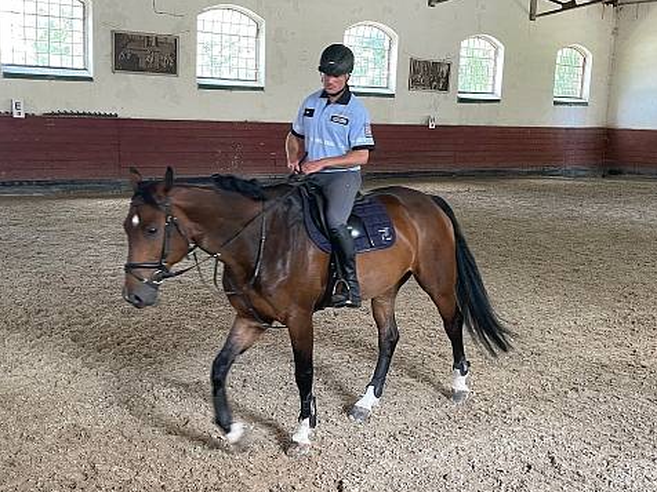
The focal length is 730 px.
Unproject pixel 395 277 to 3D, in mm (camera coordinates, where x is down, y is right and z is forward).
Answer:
(173, 359, 3983)

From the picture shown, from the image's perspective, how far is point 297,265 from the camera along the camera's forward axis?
3447mm

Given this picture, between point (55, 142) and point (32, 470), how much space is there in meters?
11.3

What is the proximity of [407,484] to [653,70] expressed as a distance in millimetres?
21368

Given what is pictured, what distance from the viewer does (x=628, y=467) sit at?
3406mm

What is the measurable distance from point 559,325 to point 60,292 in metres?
4.10

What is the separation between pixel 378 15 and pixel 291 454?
15.5 metres

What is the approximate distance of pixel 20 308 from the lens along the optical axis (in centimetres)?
566

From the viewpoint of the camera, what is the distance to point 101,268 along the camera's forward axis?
23.6 ft

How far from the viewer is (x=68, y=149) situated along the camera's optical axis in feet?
44.6

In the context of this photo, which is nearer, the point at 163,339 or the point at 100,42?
the point at 163,339

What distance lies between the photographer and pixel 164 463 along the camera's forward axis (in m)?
3.27

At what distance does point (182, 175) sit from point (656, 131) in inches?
561

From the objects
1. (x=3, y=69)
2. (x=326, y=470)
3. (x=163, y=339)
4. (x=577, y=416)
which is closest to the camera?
(x=326, y=470)

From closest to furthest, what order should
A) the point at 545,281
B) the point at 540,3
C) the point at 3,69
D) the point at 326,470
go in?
1. the point at 326,470
2. the point at 545,281
3. the point at 3,69
4. the point at 540,3

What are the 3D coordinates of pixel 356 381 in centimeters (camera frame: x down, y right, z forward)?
(82, 17, 444)

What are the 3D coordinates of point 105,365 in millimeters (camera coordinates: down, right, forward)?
(747, -1387, 4498)

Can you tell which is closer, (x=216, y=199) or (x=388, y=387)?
(x=216, y=199)

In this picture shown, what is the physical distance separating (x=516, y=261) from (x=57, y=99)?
30.1 ft

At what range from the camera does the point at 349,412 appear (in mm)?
3908

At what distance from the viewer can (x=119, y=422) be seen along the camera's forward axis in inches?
146

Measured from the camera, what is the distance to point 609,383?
4521 mm

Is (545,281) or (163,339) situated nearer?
(163,339)
